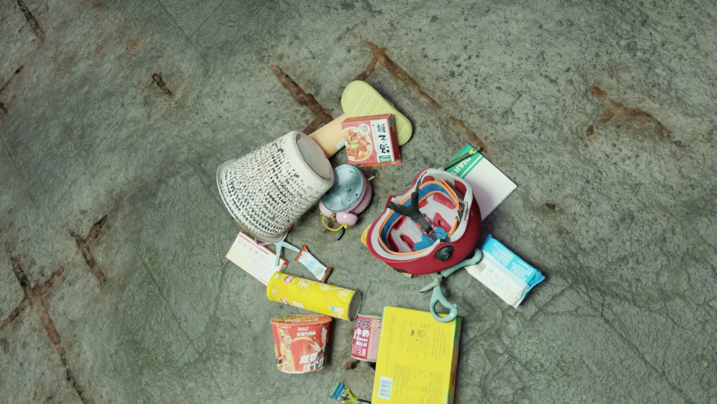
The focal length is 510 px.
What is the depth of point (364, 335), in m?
1.084
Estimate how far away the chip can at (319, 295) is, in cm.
118.2
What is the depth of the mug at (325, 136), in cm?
124.5
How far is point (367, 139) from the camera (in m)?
1.158
